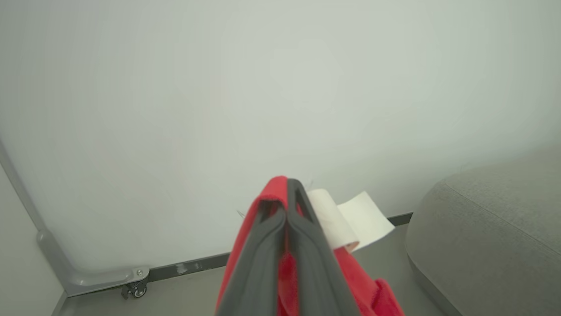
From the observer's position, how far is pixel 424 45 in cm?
66.4

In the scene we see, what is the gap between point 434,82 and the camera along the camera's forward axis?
0.71 m

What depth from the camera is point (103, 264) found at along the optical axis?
0.67m

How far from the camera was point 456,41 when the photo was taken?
676 millimetres

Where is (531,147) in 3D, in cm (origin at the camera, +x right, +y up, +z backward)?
(107.3, 4.8, -93.9)

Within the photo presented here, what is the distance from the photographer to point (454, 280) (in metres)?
0.47

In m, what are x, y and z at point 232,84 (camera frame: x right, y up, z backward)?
(-0.116, 0.179, -0.595)

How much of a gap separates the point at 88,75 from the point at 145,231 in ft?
1.35

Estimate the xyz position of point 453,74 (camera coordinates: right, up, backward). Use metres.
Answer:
(0.535, 0.258, -0.718)

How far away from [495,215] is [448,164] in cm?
50.2

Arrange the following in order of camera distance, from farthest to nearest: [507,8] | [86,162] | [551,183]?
1. [507,8]
2. [86,162]
3. [551,183]

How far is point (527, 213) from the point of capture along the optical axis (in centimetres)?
38.3

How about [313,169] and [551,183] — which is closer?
[551,183]

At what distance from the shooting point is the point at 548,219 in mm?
358

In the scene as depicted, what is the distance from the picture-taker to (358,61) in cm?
64.1

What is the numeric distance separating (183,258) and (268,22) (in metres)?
0.69

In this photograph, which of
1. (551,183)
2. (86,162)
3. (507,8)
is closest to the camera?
(551,183)

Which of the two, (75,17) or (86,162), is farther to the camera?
(86,162)

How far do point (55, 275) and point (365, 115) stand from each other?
0.93m

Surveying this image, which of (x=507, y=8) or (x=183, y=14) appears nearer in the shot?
(x=183, y=14)

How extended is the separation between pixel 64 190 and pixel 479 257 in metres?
0.93

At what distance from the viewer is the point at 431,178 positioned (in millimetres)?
859

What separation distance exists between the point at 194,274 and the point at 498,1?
3.962 feet
